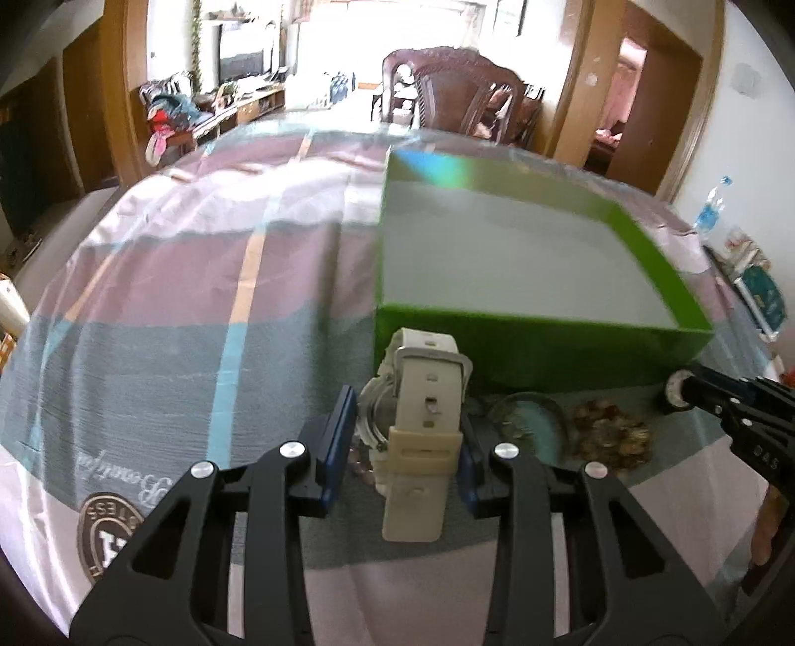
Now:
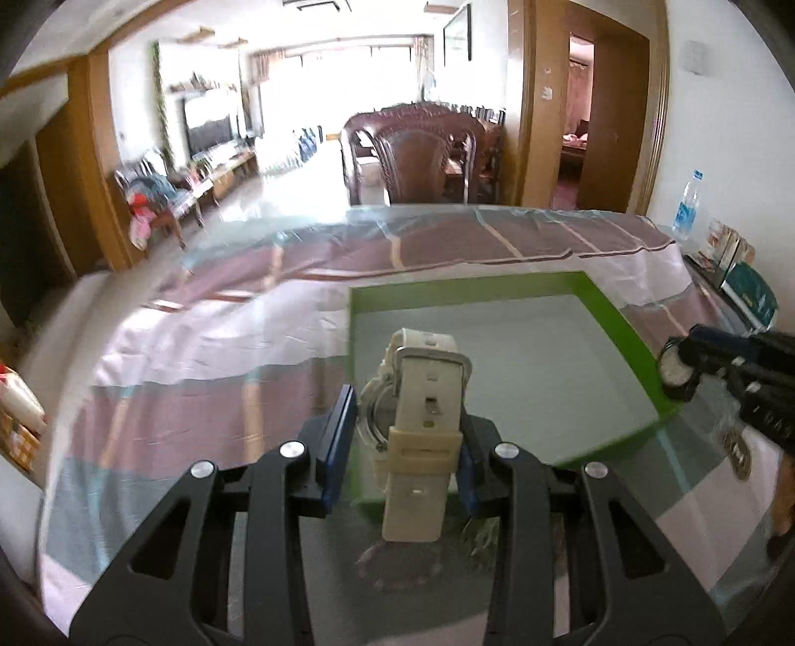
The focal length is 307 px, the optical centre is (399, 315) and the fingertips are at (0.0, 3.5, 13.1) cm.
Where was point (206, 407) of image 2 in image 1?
[202, 255]
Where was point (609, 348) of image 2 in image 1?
[637, 272]
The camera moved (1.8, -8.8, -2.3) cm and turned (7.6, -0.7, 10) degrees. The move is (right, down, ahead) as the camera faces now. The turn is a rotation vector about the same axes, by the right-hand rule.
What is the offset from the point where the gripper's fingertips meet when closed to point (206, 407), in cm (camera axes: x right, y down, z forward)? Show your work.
In image 1: (202, 255)
Lens distortion: too large to triangulate
Estimated depth ≈ 26.5 cm
Right of the camera ≈ -20.2 cm
Down from the camera ≈ 9.7 cm
From the fingertips = (right, down, depth) - fingertips = (-20.2, 9.7, 26.5) - (0.0, 3.5, 13.1) = (-20.2, 6.2, 13.4) cm
Between the fingers? no
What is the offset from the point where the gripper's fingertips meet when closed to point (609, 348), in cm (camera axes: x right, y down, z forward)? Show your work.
In image 1: (637, 272)
Lens distortion: too large to triangulate
Estimated depth ≈ 27.4 cm
Right of the camera ≈ 22.8 cm
Down from the camera ≈ 3.6 cm
From the fingertips = (right, down, depth) - fingertips = (22.8, 3.6, 27.4) - (0.0, 3.5, 13.1) = (22.8, 0.1, 14.3) cm
Between the fingers? no
